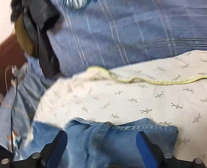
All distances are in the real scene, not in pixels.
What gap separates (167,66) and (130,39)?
0.13 meters

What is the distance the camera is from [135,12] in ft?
0.91

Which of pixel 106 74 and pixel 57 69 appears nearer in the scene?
pixel 106 74

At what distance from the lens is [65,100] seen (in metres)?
0.43

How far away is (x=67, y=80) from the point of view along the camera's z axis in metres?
0.47

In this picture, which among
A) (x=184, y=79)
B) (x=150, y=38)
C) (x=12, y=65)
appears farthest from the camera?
(x=12, y=65)

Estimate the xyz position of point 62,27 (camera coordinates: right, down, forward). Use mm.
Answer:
(-161, -232, 408)

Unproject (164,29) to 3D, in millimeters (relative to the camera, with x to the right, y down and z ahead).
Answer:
(164, -153, 259)

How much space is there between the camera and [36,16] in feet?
1.28

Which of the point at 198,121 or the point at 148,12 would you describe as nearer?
the point at 198,121

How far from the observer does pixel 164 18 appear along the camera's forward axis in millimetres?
245

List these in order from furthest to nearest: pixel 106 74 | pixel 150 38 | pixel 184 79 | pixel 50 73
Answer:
1. pixel 50 73
2. pixel 106 74
3. pixel 150 38
4. pixel 184 79

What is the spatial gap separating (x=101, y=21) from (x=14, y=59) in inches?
33.05

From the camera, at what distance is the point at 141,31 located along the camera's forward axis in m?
0.30

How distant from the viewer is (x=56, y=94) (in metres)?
0.47

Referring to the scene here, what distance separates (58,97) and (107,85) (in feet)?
0.77

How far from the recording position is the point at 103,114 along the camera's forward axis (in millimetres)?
293

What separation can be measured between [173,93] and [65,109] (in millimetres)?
344

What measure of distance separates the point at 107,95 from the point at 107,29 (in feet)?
0.68

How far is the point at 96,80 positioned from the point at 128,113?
17.8cm

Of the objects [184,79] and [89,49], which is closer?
[184,79]

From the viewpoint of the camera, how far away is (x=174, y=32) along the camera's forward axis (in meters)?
0.25

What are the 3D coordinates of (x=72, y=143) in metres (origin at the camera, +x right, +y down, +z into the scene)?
(-0.058, 0.111, 0.194)
